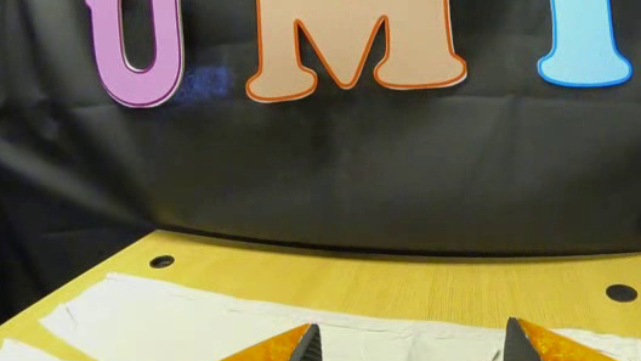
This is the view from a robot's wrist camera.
Seen from the camera, pixel (249, 22) lies at a depth of 62.2 centimetres.
Depth-wise, of pixel (522, 299) and pixel (418, 242), the nearer is pixel (522, 299).
From the viewpoint of this photo, pixel (625, 214) is 56.2 centimetres away.
Measured from the camera, pixel (192, 5) is 63.0 centimetres away.
Seen from the camera, pixel (210, 288) lies at a depth of 67.6 centimetres.
The segment joining pixel (625, 214) and pixel (522, 299) has a length of 28.6 centimetres.
The range from the camera to pixel (432, 178) is 64.8 centimetres.
